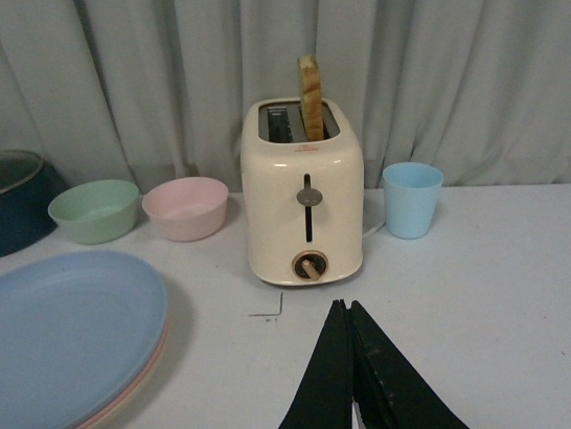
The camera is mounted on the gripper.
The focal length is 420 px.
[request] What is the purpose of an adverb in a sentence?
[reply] An adverb modifies a verb, an adjective, another adverb or a whole clause.
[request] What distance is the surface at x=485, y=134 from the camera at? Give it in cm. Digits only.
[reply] 61.2
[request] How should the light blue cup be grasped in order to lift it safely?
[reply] Gently, around its sides
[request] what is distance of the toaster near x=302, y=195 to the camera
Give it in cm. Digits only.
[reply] 39.0
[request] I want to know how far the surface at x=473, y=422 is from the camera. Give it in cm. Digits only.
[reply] 33.5
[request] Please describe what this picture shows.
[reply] A pale kitchen appliance holding bread stands on a white table among pastel tableware, with a grey curtain behind and a dark gripper in the foreground.
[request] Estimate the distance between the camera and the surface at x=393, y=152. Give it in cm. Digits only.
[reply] 62.4
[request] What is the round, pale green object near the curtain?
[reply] A bowl
